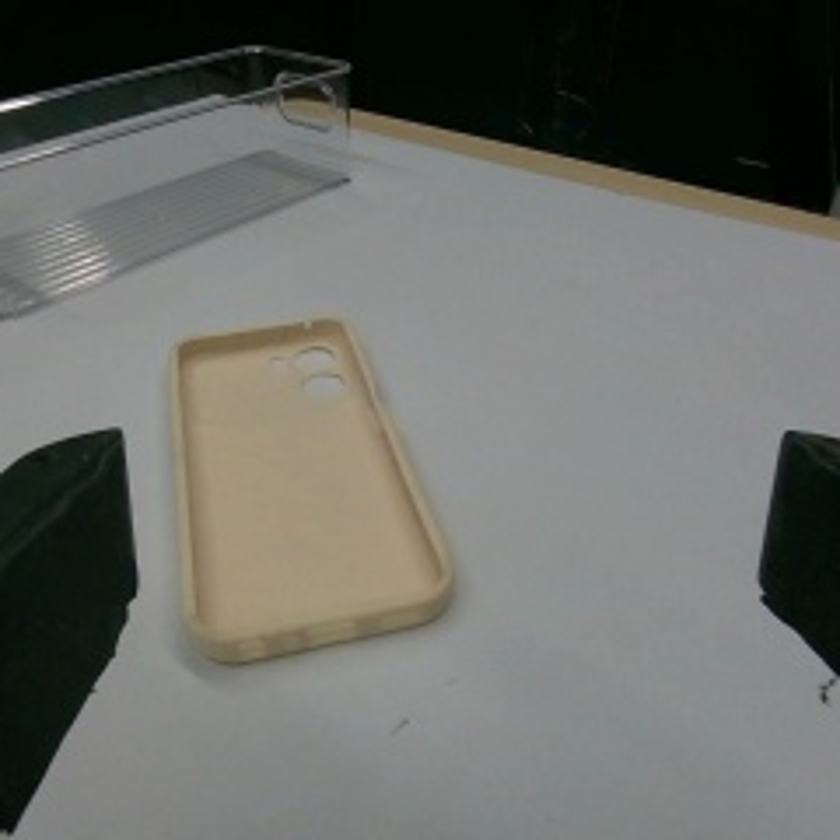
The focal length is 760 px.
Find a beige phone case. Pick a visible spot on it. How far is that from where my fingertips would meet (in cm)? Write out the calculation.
Where the fingertips would meet: pixel (440, 463), depth ≈ 11.2 cm
Beige phone case: pixel (299, 484), depth ≈ 27.2 cm
Ahead = object depth - fingertip depth = 27.2 - 11.2 = 16.0 cm
Right of the fingertips ≈ -3.8 cm
Down from the fingertips ≈ 1.7 cm
Distance = √(ahead² + right² + down²) = √(16.0² + (-3.8)² + 1.7²) = 16.5 cm
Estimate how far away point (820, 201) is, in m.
1.782
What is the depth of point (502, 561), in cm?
24.1
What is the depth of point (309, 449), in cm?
28.7
